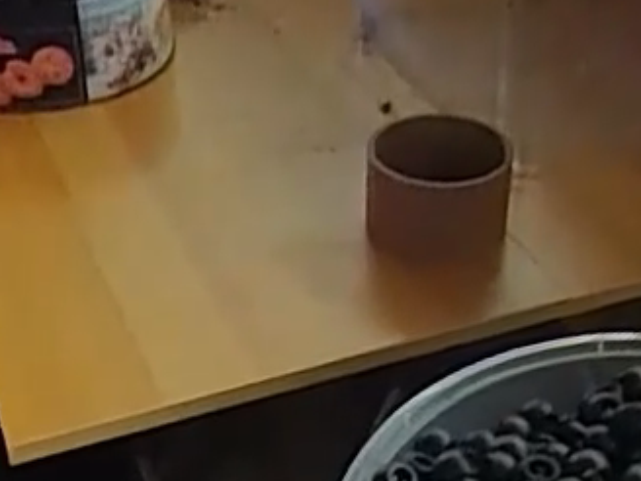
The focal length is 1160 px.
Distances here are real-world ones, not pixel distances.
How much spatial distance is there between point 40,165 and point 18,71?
0.07m

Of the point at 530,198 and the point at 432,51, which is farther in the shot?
the point at 432,51

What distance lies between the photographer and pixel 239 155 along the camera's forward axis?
2.663ft

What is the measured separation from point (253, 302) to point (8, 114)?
0.26 meters

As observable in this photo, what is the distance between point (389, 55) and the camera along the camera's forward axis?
3.165 ft

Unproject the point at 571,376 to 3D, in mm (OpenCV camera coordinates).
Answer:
(99, 53, 450)

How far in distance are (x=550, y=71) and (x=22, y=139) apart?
389 millimetres

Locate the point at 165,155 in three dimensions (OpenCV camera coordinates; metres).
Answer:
(-0.108, -0.059, 0.825)

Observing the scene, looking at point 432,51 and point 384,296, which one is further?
point 432,51

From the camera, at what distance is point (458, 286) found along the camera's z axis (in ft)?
2.27

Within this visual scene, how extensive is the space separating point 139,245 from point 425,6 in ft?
1.22

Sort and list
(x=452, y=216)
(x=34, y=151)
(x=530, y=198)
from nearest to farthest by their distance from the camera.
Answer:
(x=452, y=216)
(x=530, y=198)
(x=34, y=151)

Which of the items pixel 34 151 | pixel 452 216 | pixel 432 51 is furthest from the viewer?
pixel 432 51

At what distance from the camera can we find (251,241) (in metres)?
0.73

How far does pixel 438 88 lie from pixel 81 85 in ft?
0.88

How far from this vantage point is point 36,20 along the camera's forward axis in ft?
2.65

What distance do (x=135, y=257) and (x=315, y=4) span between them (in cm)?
31.5

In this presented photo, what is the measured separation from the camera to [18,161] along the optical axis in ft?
2.71

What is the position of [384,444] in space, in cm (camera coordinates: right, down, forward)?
(2.2, 7.2, 40.3)

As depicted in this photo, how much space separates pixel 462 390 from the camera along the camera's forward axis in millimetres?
433

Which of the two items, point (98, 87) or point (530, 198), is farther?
point (98, 87)

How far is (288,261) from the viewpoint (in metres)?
0.70

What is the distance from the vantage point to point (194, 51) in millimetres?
953
